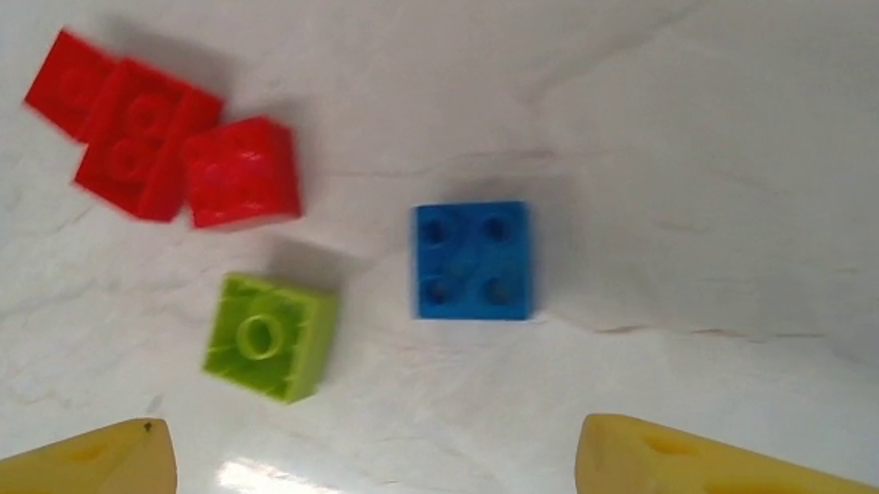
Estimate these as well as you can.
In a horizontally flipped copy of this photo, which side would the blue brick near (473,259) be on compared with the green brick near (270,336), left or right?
left

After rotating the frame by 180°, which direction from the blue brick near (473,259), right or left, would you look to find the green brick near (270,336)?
right

